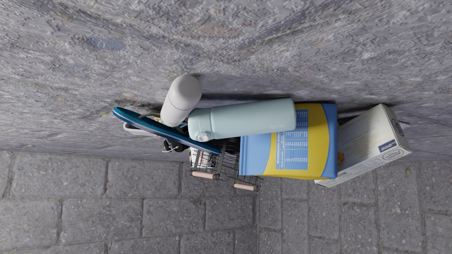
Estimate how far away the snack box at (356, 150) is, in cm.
72.0
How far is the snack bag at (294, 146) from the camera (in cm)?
70.5
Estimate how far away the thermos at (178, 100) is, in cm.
60.0
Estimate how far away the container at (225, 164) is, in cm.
105.2
